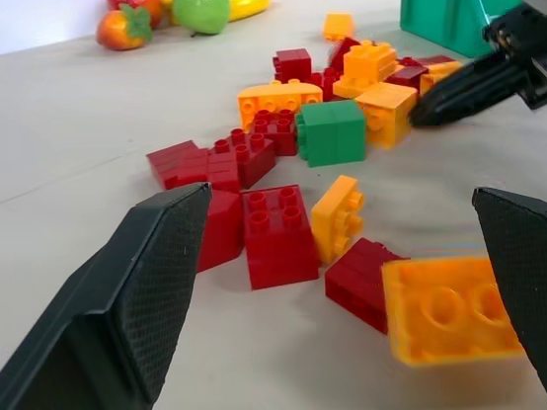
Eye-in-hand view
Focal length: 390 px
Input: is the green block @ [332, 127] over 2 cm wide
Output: Yep
